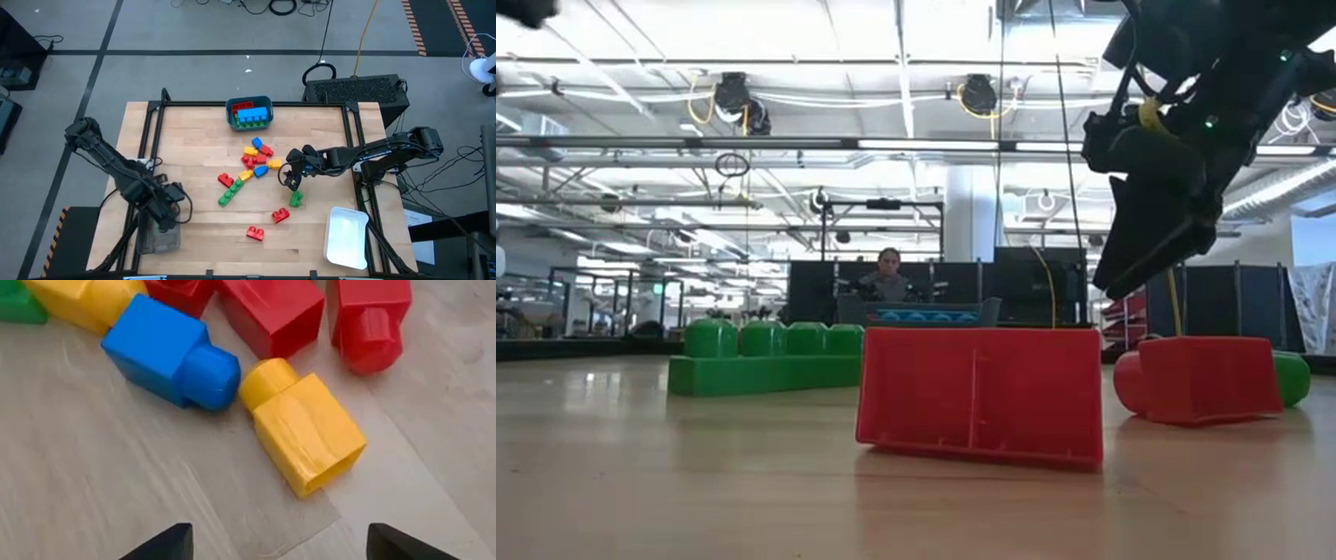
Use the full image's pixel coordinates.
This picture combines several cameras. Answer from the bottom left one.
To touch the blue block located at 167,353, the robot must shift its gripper 1.7 inches to the left, 1.7 inches up and 3.2 inches forward.
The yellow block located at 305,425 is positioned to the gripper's right.
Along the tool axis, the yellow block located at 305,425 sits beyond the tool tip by 2.3 inches.
